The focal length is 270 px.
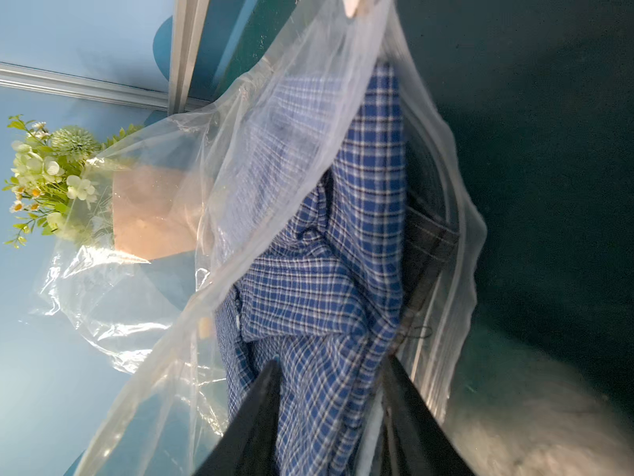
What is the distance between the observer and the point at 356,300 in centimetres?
10.6

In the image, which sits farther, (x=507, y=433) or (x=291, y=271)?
(x=291, y=271)

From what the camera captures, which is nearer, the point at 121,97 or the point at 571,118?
the point at 571,118

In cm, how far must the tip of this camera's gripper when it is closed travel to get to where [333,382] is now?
1.5

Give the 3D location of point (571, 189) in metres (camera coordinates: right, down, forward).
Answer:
(0.078, -0.014, 0.080)

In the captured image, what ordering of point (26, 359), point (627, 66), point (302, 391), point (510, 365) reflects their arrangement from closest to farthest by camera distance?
1. point (627, 66)
2. point (510, 365)
3. point (302, 391)
4. point (26, 359)

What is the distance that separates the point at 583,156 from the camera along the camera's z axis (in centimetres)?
7.8

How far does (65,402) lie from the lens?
548 mm

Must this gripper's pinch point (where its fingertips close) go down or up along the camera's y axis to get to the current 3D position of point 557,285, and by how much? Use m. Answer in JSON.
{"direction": "up", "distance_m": 0.034}

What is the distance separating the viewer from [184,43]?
35.5 cm

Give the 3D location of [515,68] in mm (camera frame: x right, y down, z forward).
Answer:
(70, -55, 91)

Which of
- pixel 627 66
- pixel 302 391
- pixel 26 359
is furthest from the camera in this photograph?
pixel 26 359

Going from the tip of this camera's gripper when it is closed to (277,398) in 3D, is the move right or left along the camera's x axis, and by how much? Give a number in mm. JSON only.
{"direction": "left", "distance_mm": 19}

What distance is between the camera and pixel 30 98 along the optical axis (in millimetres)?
544

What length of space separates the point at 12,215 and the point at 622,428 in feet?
2.558

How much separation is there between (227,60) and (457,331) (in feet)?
1.739

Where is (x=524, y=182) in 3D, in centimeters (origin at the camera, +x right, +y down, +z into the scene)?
(7.2, -1.8, 9.1)

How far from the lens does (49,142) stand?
1.504 feet

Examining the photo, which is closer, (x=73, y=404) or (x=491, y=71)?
(x=491, y=71)

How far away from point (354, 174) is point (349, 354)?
0.209 ft

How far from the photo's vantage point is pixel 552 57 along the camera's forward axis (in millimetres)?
83

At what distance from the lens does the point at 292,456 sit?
12.8cm

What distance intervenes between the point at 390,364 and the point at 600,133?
0.089m

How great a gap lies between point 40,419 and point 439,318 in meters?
0.778

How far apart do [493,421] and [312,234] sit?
3.96 inches

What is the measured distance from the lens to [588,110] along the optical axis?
0.250ft

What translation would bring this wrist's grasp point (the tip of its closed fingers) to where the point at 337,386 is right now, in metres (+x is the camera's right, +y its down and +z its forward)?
(0.002, 0.007, 0.012)
